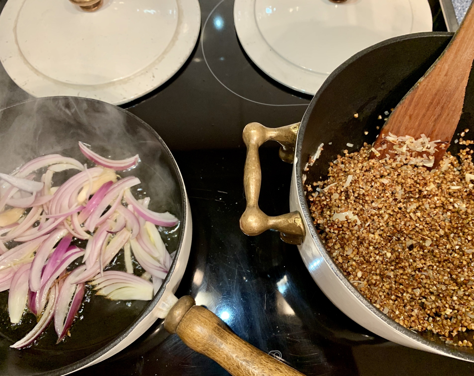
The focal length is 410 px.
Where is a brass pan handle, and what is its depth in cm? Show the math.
Position in the image: (254, 183)
Endpoints: (264, 126), (283, 240)
Apparent size = sqrt((283 - 264)^2 + (240 - 126)^2) = 116 px
Actual size: about 8.1 cm
Depth = focal length * actual size / apparent size = 410 * 8.1 / 116 = 28.6 cm
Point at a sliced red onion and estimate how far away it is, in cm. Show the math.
Position in the image: (66, 300)
Endpoints: (58, 341), (76, 268)
Apparent size = sqrt((76 - 58)^2 + (341 - 268)^2) = 75 px
Actual size: about 6.3 cm
Depth = focal length * actual size / apparent size = 410 * 6.3 / 75 = 34.4 cm
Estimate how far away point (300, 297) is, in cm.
35.9
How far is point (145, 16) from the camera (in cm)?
42.7
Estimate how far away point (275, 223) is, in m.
0.271
